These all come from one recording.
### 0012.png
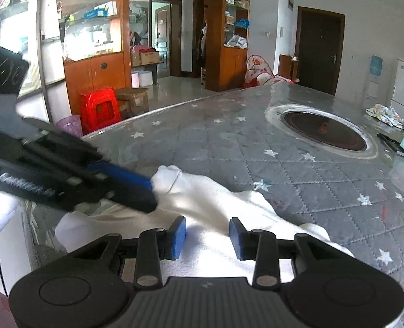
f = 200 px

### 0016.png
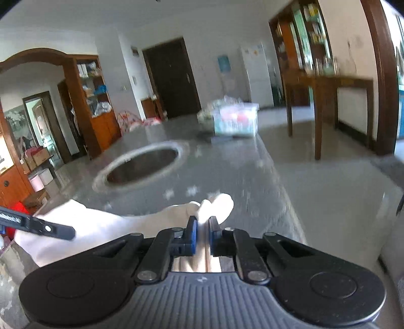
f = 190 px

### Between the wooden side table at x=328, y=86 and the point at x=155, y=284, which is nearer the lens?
The point at x=155, y=284.

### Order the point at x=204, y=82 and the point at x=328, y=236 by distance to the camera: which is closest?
The point at x=328, y=236.

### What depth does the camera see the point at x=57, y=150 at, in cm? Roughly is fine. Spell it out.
Three hundred seventy-eight centimetres.

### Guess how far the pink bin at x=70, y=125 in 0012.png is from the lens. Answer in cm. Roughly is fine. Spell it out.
One hundred forty centimetres.

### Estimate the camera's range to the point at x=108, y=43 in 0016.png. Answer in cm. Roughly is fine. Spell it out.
Two hundred eighty-four centimetres.

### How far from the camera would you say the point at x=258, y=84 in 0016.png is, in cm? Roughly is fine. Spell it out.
Three hundred forty-seven centimetres.

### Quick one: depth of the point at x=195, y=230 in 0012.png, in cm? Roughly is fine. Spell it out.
Fifteen centimetres.

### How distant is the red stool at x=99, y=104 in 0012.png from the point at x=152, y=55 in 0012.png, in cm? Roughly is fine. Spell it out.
Two hundred fifty-seven centimetres.

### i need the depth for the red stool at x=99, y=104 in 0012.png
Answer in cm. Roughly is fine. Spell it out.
One hundred fifty-seven centimetres.

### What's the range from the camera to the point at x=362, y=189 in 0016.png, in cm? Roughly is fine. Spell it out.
One hundred three centimetres.

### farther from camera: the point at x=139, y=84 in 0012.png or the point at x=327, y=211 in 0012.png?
The point at x=139, y=84 in 0012.png.

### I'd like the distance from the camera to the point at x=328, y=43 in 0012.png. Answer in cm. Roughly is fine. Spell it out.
Three hundred five centimetres.

